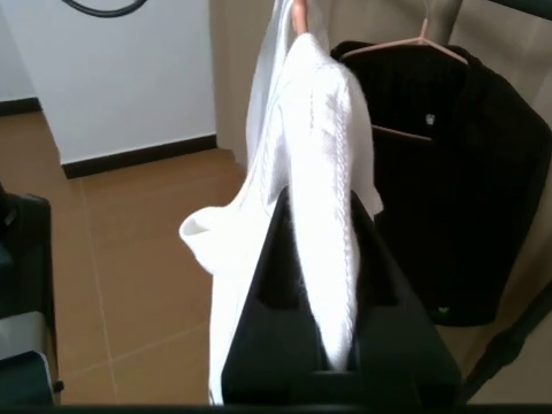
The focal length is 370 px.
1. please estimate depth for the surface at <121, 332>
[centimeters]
122.8 cm
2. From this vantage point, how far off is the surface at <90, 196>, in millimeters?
1685 mm
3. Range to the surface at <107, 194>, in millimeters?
1696 mm
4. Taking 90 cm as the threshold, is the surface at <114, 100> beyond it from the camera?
yes
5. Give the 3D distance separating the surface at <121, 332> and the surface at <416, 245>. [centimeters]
100.6 cm
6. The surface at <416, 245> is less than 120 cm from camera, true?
yes
